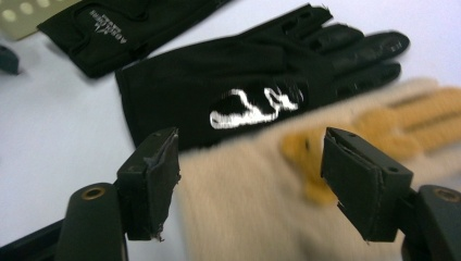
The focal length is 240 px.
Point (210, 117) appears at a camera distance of 163 millimeters.
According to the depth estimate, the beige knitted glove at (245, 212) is 116 millimeters from the camera.
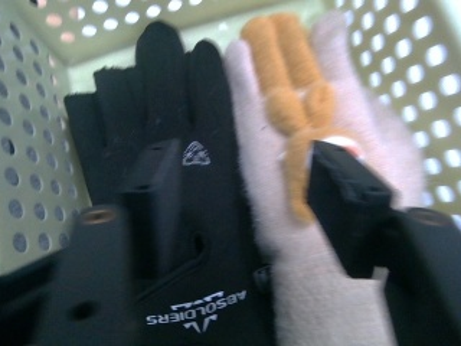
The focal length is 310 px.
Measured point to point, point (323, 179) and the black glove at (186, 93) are 110 millimeters apart.
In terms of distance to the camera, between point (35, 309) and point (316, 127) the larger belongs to point (316, 127).
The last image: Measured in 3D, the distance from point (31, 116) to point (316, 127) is 148 millimeters.
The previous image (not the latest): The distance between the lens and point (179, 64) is 188 millimeters.
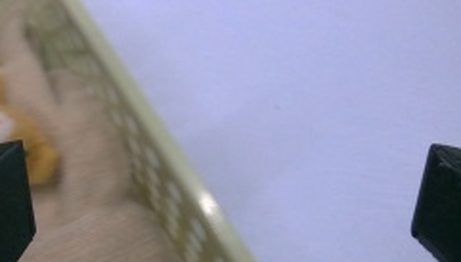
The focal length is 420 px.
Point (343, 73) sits 256 millimeters from the camera.
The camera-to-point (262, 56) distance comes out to 256 millimeters.
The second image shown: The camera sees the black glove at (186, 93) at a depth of 178 millimeters.
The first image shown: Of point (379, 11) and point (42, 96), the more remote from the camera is point (379, 11).
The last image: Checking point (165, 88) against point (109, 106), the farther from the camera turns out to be point (165, 88).
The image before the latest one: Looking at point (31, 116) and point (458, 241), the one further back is point (31, 116).
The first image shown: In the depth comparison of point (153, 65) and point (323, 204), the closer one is point (323, 204).
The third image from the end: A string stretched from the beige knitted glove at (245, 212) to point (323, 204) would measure 37 millimeters.
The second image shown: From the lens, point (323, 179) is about 94 millimeters away.
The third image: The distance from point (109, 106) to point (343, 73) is 149 millimeters.
